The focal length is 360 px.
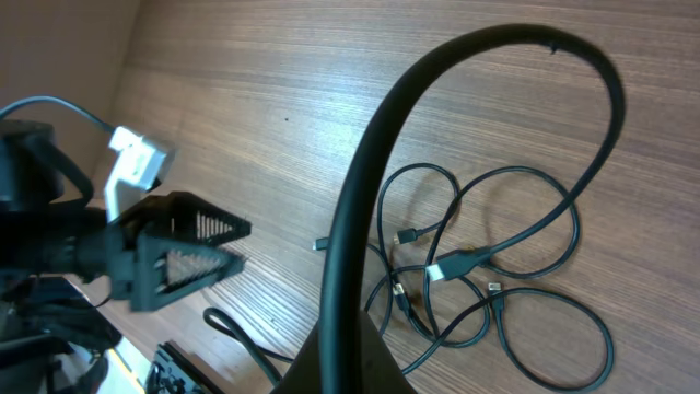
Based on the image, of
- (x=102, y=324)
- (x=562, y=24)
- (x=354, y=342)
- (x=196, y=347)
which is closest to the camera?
(x=354, y=342)

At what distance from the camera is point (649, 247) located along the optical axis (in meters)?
0.327

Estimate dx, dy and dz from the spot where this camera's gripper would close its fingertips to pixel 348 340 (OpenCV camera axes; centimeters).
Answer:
(0.1, -1.0, -3.3)

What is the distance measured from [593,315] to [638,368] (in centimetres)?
5.4

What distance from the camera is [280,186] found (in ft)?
1.772

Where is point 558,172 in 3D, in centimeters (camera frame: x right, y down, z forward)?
(22.1, -2.5, 36.8)

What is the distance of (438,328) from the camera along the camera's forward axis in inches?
16.15

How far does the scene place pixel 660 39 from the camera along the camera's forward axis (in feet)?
1.109

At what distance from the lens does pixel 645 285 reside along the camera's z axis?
0.325 metres

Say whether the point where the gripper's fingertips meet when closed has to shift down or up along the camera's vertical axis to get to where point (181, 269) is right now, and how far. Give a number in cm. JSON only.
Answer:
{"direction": "down", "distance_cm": 2.3}

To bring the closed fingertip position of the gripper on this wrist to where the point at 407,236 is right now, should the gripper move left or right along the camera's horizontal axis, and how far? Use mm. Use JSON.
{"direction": "right", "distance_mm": 72}

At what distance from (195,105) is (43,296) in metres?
1.799

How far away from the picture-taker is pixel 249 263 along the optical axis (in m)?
0.556

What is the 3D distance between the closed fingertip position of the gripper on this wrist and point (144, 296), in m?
0.230

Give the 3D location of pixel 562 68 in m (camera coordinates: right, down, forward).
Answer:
(0.231, -0.136, 0.375)

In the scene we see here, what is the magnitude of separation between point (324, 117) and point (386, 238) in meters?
0.197

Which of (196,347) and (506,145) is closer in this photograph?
(506,145)

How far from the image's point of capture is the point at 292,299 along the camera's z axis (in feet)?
1.675

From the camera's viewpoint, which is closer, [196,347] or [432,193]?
[432,193]

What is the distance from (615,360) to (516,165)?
207 millimetres

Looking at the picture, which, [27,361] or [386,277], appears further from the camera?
[27,361]

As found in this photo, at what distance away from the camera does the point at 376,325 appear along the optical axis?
446mm

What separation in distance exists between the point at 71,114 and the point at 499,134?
832mm

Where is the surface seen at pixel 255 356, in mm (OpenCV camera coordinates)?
(-137, 242, 533)

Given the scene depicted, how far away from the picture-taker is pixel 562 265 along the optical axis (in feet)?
1.175

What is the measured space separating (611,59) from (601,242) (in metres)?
0.184

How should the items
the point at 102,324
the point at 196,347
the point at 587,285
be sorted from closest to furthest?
the point at 587,285 < the point at 196,347 < the point at 102,324
